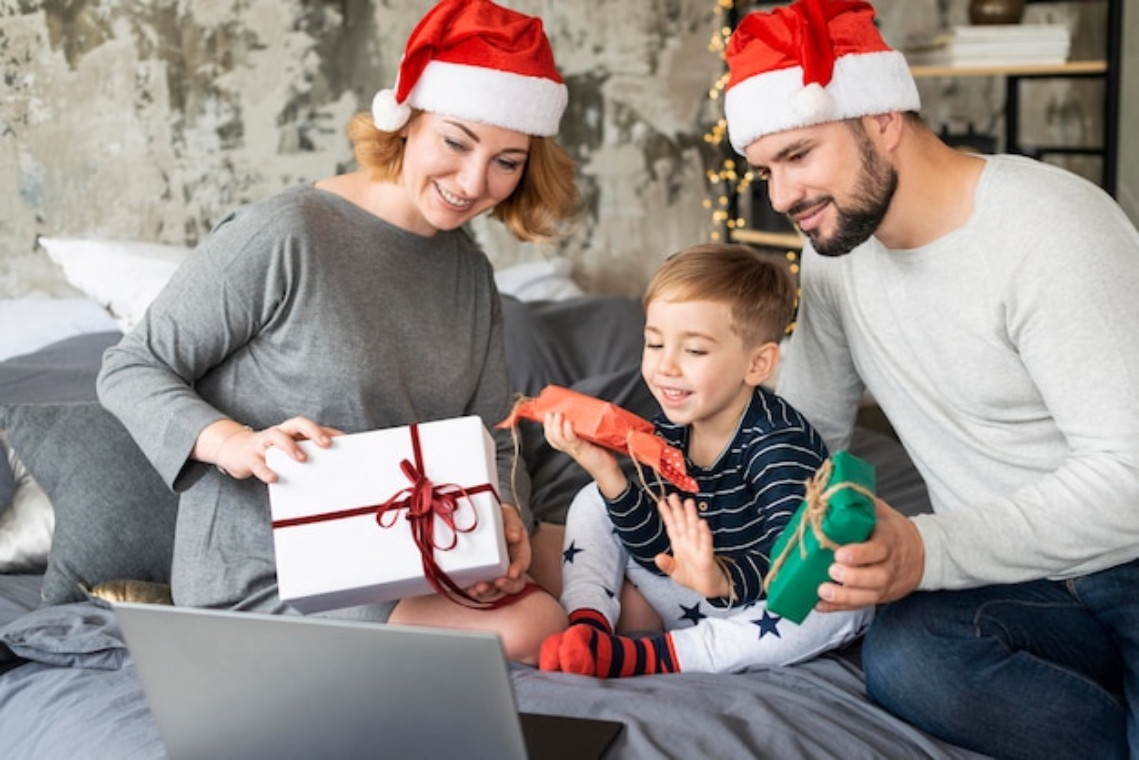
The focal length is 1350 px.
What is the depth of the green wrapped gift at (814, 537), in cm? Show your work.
Edges: (867, 461), (781, 617)
Actual size ≈ 19.4 cm
Size in pixels = √((867 - 781)² + (617 - 461)²) = 178 px
Distance = focal length × actual size / size in pixels = 1350 × 19.4 / 178 = 147.1 cm
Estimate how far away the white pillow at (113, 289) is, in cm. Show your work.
Edges: (40, 248), (187, 248)
Actual size ≈ 30.4 cm
Size in pixels = 187 - 40 = 147 px
Distance = focal length × actual size / size in pixels = 1350 × 30.4 / 147 = 279.2 cm
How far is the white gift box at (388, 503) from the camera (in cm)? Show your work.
Edges: (272, 532), (499, 498)
Actual size ≈ 28.2 cm
Size in pixels = √((499 - 272)² + (532 - 498)²) = 230 px
Distance = focal length × actual size / size in pixels = 1350 × 28.2 / 230 = 165.5 cm
